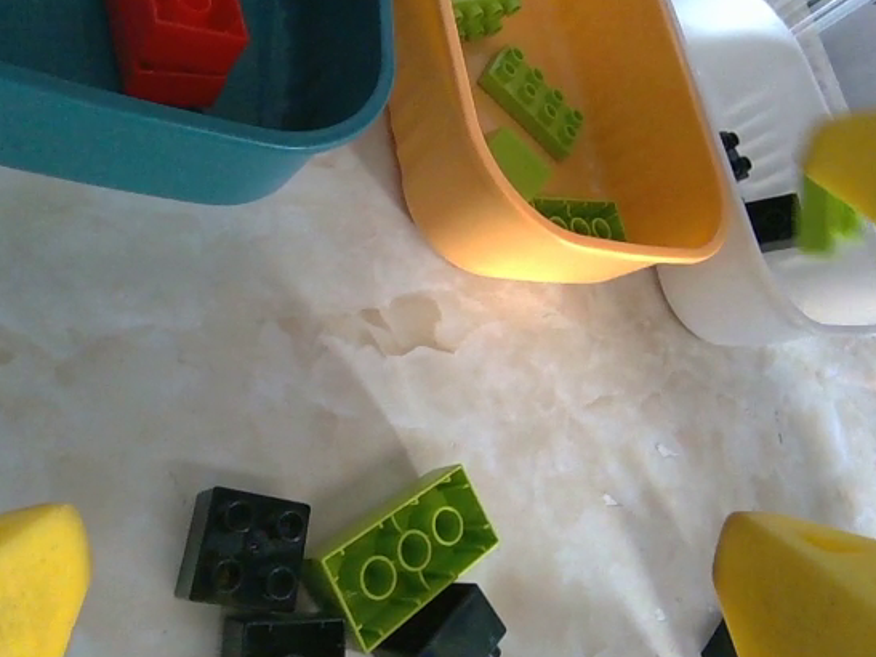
<question>Is the gap between the gripper fingertips and the long lime brick at x=391, y=563 larger than 20 cm, measured in a straight line?
(A) No
(B) Yes</question>
<answer>(A)</answer>
<question>Would carrying the orange-yellow tray at x=593, y=26 to the long lime brick at x=391, y=563 move it farther from the camera or closer to the camera?
(A) farther
(B) closer</question>
<answer>(B)</answer>
<question>Which is it in the photo: is the long lime brick at x=391, y=563 to the left or to the right of the orange-yellow tray at x=593, y=26?
(A) left
(B) right</question>
<answer>(A)</answer>
